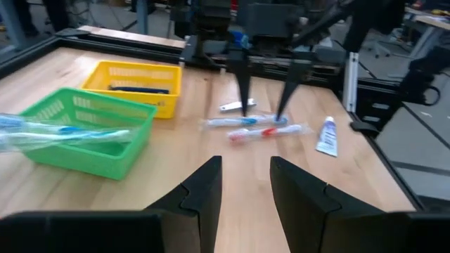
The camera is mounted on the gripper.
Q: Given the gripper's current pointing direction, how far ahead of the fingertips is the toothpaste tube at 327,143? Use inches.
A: 11.4 in
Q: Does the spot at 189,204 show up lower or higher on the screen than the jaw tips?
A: lower
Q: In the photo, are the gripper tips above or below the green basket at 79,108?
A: below
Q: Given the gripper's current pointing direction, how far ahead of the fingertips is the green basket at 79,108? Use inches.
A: 9.6 in
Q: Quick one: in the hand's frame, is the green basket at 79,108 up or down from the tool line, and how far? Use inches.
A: down: 1.4 in
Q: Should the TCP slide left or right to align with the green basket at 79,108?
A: left
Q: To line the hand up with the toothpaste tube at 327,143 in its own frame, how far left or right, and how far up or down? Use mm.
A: right: 175 mm, down: 115 mm
